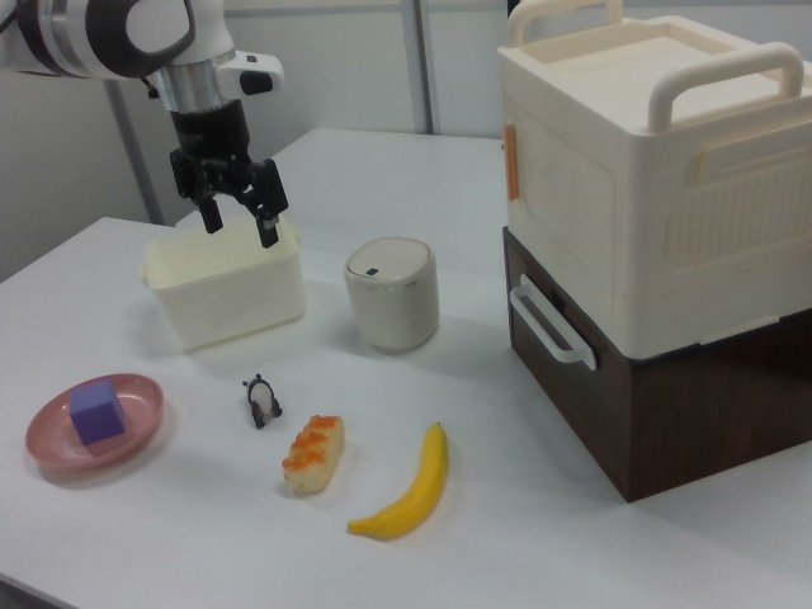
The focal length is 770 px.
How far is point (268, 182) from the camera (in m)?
0.838
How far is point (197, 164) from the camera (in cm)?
86.7
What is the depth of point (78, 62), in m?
0.685
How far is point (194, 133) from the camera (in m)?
0.802
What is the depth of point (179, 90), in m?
0.770
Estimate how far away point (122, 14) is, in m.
0.656
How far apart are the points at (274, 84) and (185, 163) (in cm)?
16.4
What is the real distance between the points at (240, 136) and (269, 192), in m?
0.066
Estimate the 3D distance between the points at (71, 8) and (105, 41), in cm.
3.9
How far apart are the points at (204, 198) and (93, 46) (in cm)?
27.0
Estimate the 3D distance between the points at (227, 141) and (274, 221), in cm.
10.4
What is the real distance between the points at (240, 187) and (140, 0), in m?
0.234
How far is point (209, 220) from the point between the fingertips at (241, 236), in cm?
4.6
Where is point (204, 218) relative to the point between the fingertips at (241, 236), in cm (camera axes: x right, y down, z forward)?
-4.5, -2.1, 0.4
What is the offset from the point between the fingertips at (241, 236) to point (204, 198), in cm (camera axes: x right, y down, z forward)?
-4.3, -4.5, -0.2
